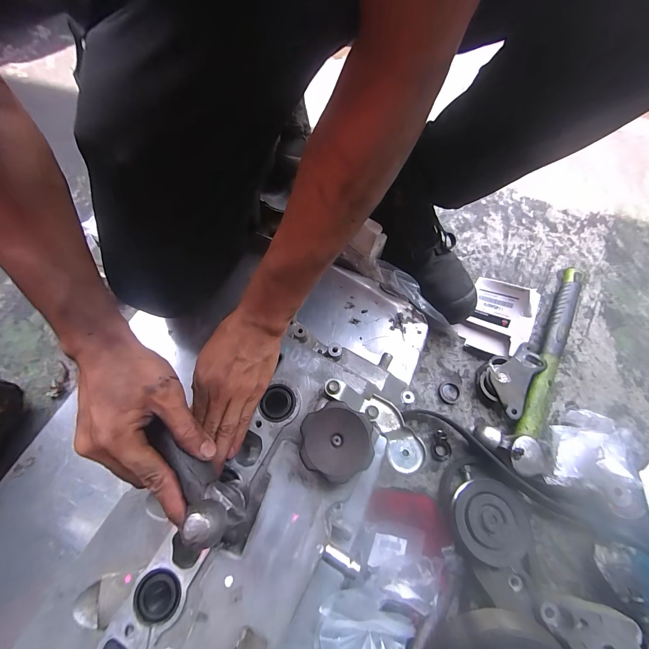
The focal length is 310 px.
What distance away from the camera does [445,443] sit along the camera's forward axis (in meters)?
0.436

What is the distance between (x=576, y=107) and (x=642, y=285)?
1.432 ft

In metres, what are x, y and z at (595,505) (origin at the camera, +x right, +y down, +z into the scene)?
(0.364, 0.242, 0.415)

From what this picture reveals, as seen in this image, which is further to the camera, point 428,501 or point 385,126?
point 428,501

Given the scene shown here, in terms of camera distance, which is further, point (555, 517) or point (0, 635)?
point (555, 517)

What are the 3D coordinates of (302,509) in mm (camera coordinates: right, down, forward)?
(-20, 166, 278)

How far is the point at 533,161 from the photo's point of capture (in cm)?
34.2

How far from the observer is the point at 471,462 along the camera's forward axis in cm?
43.3

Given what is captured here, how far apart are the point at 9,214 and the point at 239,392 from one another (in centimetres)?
24.0

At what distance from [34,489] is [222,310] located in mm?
309

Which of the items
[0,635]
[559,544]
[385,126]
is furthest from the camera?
[559,544]

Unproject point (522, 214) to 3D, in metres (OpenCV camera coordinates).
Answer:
(0.384, -0.213, 0.599)

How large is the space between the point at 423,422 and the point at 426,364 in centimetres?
8.7

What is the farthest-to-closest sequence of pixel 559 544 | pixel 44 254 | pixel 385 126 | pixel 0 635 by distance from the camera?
pixel 559 544 > pixel 0 635 > pixel 44 254 > pixel 385 126

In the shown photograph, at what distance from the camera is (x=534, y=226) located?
1.937ft

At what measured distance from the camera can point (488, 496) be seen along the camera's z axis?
387 millimetres

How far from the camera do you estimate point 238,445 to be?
33.2cm

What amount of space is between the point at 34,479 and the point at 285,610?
34.9 cm

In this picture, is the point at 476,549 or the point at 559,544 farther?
the point at 559,544

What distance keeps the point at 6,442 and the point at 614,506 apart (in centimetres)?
80.2

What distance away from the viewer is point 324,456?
271mm

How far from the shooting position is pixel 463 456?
438 mm

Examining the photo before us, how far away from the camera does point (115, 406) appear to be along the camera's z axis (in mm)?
234
